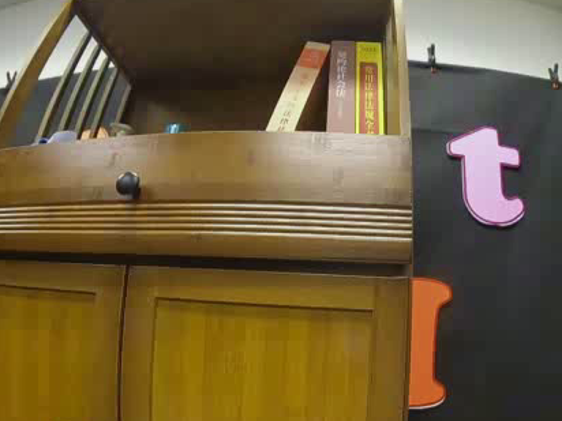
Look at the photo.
### depth of the point at (100, 305) relative to the point at (392, 405), how much more
In millimeters, please. Just the number.
72

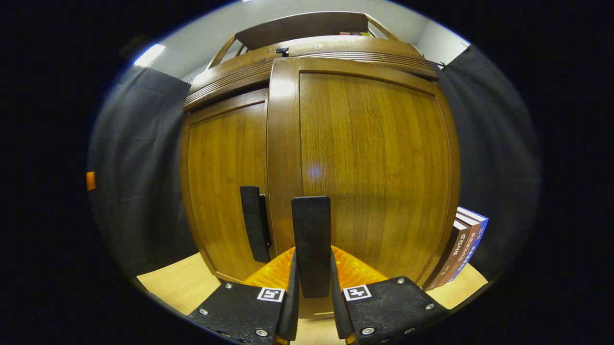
### depth of the point at (184, 144) relative to the point at (404, 243), how much more
In millimeters, please. Just the number.
60

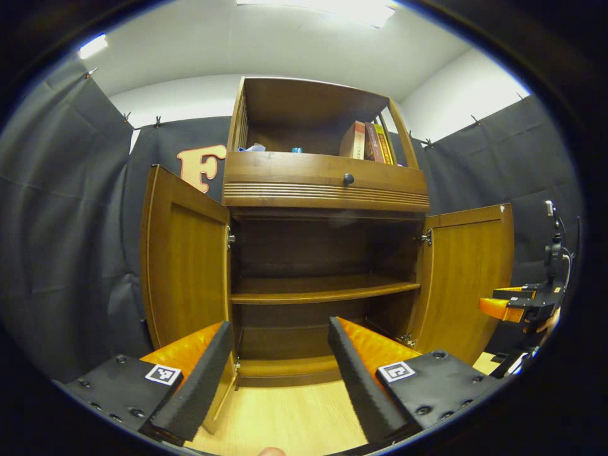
### depth of the point at (437, 155) relative to the point at (372, 98), how much more
In millimeters, please. Just the number.
445

